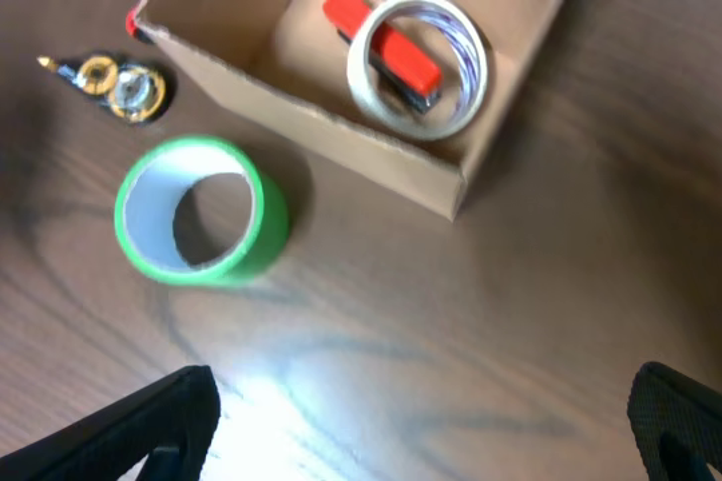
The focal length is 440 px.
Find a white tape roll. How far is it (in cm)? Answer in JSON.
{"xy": [453, 28], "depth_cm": 28.4}
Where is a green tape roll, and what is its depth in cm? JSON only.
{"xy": [191, 158], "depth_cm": 27.3}
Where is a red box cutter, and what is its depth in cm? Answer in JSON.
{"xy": [405, 59], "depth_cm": 27.6}
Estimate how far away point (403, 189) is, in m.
0.287
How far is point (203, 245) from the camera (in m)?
0.299
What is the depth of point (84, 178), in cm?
30.7
